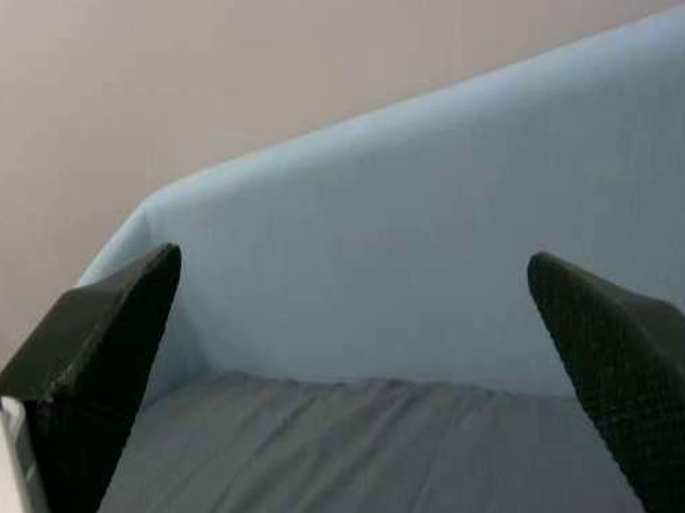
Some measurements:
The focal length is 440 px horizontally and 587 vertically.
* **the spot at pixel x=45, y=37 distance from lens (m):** 1.258
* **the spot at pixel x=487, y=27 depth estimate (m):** 0.742
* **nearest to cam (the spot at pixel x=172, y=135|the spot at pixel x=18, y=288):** spot at pixel x=172, y=135
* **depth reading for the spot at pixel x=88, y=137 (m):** 1.311
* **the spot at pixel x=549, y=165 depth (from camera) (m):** 0.634
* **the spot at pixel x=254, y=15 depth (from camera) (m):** 0.931
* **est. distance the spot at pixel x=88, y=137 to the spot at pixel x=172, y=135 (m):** 0.373
